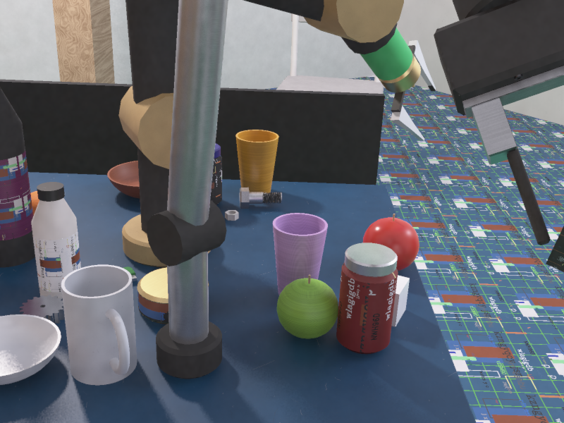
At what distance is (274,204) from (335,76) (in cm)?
415.0

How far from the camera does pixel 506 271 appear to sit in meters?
2.308

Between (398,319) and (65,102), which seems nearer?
(398,319)

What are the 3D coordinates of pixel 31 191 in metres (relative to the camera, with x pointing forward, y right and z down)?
(1.134, -0.430, -0.034)

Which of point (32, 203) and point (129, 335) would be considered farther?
point (32, 203)

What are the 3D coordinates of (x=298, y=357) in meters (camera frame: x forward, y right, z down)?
(0.722, 0.018, 0.160)

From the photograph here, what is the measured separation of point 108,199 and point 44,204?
34.6 cm

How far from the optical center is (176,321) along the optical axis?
669 millimetres

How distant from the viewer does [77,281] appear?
0.679 meters

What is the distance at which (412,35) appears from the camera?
500.5 centimetres

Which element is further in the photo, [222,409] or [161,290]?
[161,290]

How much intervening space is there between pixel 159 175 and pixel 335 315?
306 millimetres

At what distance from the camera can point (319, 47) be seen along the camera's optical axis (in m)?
4.930

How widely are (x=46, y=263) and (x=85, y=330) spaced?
0.178 m

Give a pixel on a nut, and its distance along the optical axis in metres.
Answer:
(231,215), 1.048 metres

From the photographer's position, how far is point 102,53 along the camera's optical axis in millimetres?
2596

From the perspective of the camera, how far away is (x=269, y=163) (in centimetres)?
112.8

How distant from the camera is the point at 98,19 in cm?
251.9

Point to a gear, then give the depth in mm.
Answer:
(44, 308), 769 mm
